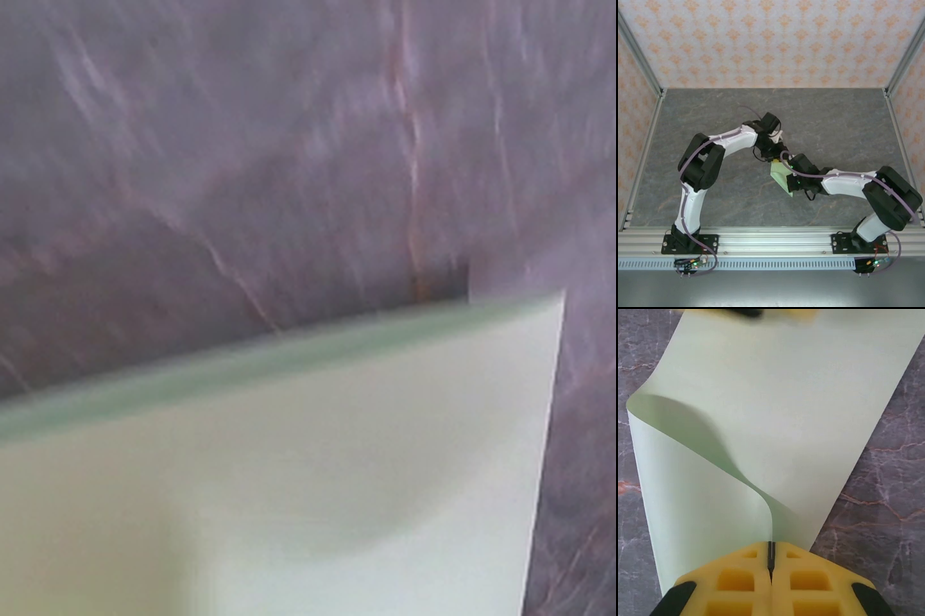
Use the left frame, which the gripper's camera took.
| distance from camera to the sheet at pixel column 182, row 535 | 9.0 cm |
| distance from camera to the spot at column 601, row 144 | 11.7 cm |
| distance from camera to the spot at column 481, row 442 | 11.1 cm |
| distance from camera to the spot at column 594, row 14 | 10.9 cm |
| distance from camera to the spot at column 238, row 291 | 9.5 cm |
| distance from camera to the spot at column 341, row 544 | 10.4 cm |
